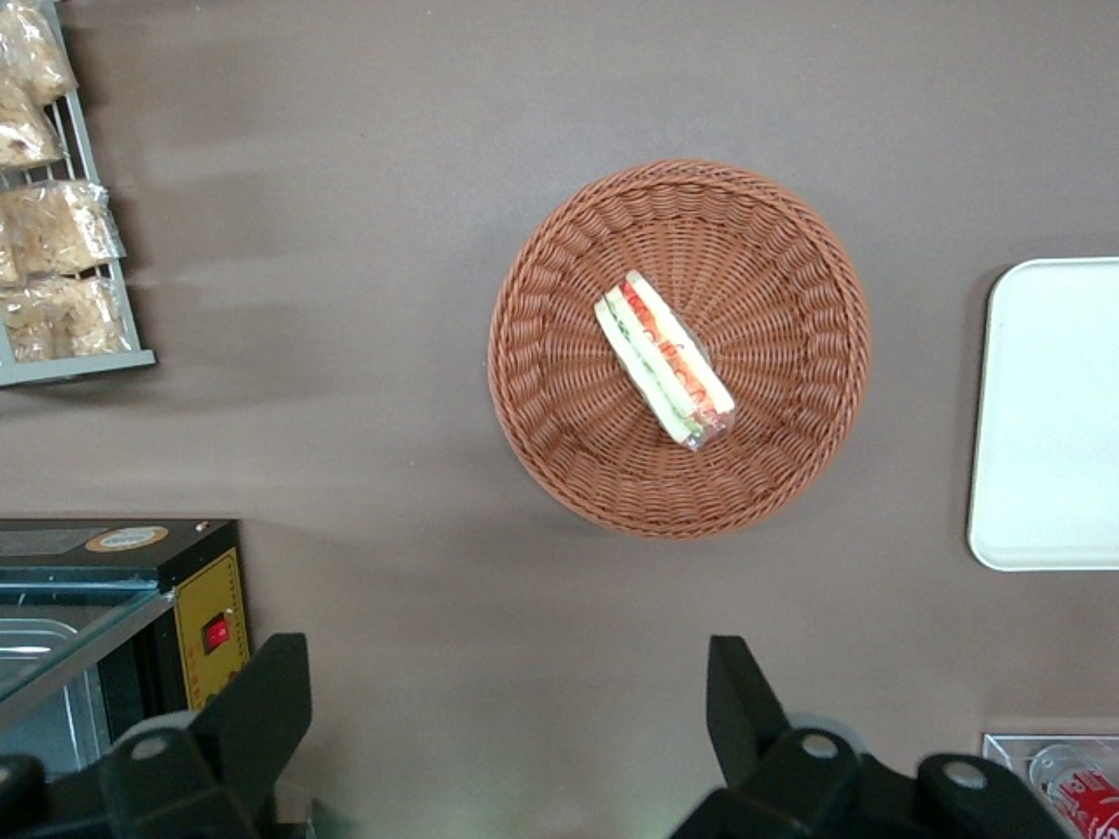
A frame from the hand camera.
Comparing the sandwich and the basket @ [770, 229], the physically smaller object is the sandwich.
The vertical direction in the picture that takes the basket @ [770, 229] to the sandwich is down.
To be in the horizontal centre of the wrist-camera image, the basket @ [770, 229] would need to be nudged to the left.
